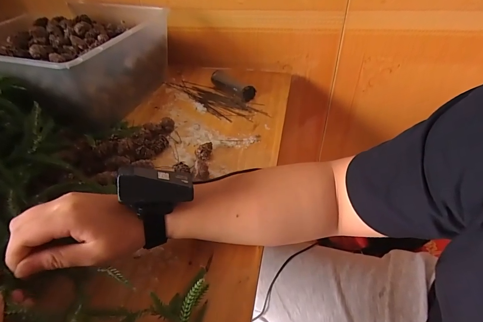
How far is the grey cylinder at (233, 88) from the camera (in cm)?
61.5
